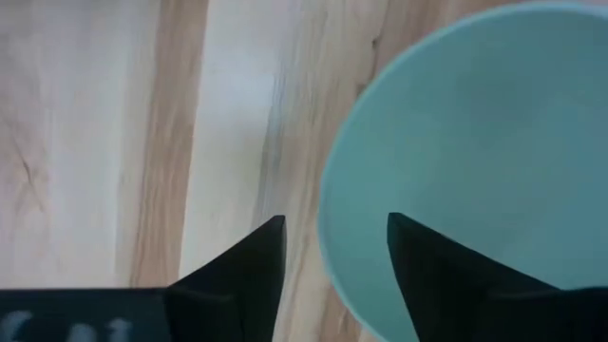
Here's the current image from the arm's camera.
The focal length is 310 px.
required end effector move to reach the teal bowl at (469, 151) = right by 8.6 cm, up by 0.6 cm and forward by 7.8 cm
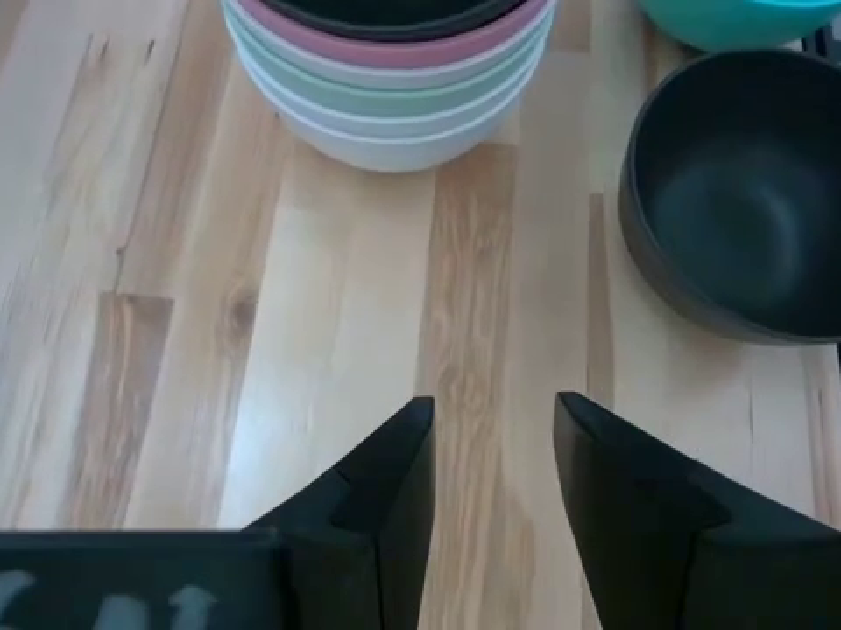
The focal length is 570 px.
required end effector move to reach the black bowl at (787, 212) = right by 18.4 cm, up by 0.5 cm and forward by 22.1 cm
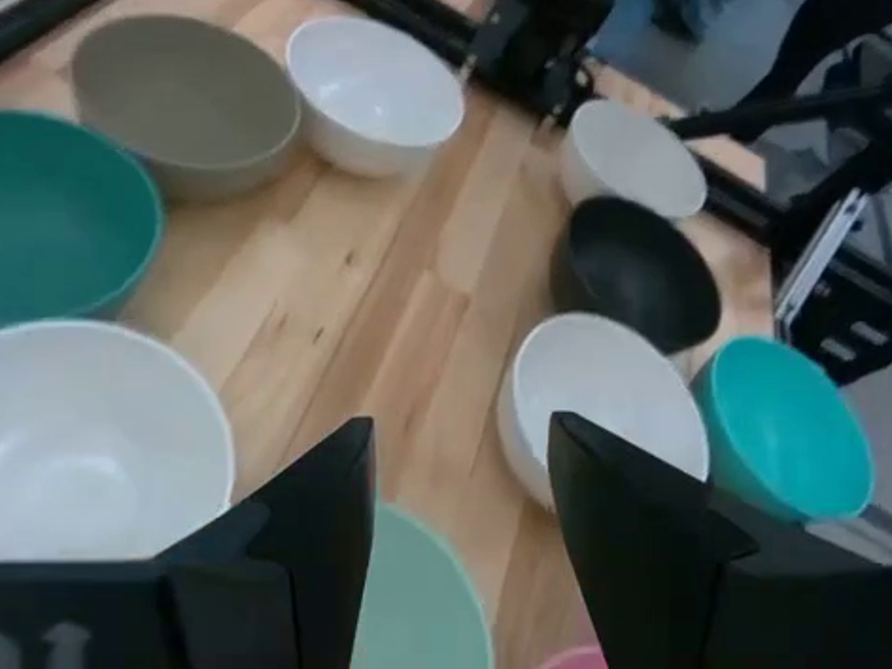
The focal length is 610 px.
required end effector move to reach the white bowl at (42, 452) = left by 20.0 cm, down by 11.1 cm and forward by 18.1 cm
